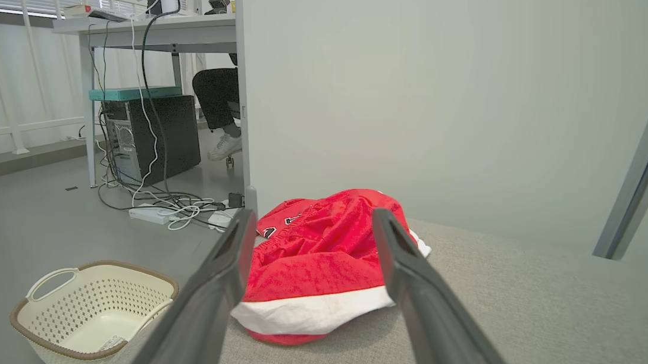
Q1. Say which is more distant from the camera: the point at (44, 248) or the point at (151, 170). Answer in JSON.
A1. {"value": "point at (151, 170)"}

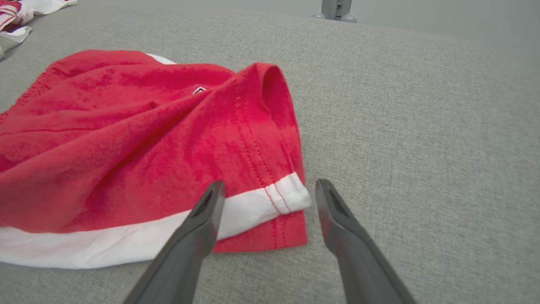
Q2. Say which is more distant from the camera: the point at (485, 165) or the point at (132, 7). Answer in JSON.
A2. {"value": "point at (132, 7)"}

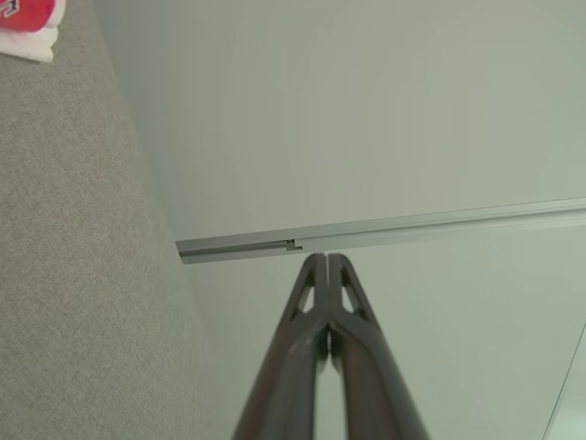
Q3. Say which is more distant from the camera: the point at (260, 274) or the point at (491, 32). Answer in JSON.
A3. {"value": "point at (260, 274)"}

